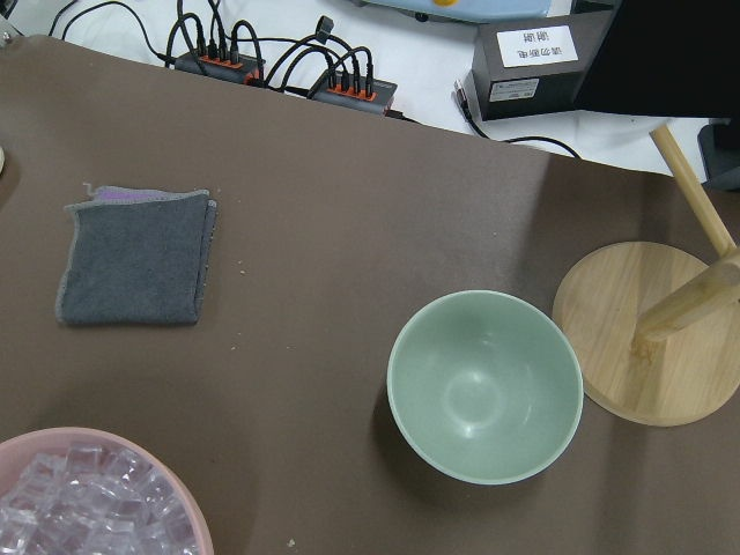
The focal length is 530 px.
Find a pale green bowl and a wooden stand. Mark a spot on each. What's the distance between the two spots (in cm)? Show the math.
Pale green bowl: pixel (487, 382), depth: about 41.4 cm
Wooden stand: pixel (649, 317), depth: about 40.2 cm
Gap across the image: about 13.0 cm
Depth gap = 41.4 - 40.2 = 1.2 cm
Straight-line distance = sqrt(gap across the image^2 + depth gap^2) = sqrt(13.0^2 + 1.2^2) = 13.1 cm
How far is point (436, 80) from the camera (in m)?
0.658
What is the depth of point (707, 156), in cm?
59.4
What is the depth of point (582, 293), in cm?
43.7
